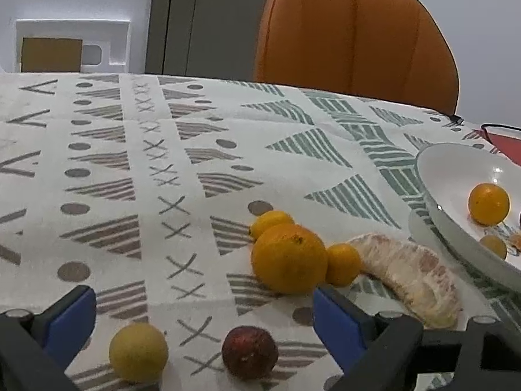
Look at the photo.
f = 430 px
If the arm must stay on the far side of the small round yellow-green fruit at (137,353) from the dark red fruit at (250,350), which side of the small round yellow-green fruit at (137,353) should it be on, right or left?
Answer:
left
If this photo were rotated 90 degrees counterclockwise, would the small round yellow-green fruit at (137,353) be above or below the dark red fruit at (250,350)?
Answer:
below
If only the right half of the picture were kept, would the part of the white plate at (449,170) be cropped out?
Answer:
no
Where would you grab the white plate at (449,170), its right or left side, to pull it in toward the middle of the image?
Answer:
left
